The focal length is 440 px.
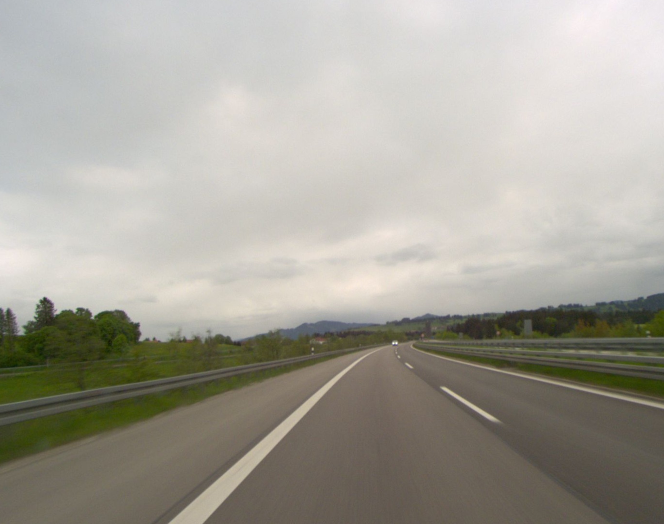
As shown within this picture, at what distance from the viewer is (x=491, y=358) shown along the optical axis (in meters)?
24.5

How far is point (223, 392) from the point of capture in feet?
49.6

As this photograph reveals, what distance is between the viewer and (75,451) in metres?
7.36

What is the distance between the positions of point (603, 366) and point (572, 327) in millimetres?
67265

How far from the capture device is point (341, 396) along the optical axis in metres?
12.8

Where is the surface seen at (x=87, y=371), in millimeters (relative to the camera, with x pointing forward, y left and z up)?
(27748, 15152, -6868)

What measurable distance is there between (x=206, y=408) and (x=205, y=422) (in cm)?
233

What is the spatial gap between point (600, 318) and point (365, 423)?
6938 cm

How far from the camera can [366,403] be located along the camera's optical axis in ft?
37.0

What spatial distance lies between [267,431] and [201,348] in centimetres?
2769

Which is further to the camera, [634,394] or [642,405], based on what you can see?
[634,394]

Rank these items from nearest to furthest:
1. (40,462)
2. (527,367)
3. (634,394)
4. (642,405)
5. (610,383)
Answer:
(40,462) → (642,405) → (634,394) → (610,383) → (527,367)

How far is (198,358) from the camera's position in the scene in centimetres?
2842

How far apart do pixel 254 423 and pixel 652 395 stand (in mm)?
9176

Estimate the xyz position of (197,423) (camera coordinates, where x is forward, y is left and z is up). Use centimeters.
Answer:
(940, 295, -354)

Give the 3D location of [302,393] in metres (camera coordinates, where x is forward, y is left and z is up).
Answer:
(14.19, 0.99, -4.36)

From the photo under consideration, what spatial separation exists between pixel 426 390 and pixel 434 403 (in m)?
2.96

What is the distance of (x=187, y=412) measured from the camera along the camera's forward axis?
1113 cm

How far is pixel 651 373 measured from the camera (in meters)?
10.1

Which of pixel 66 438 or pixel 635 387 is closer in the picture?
pixel 66 438

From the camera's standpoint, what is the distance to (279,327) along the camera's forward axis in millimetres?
54295

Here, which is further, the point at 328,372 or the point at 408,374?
the point at 328,372

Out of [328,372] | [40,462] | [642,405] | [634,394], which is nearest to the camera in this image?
[40,462]
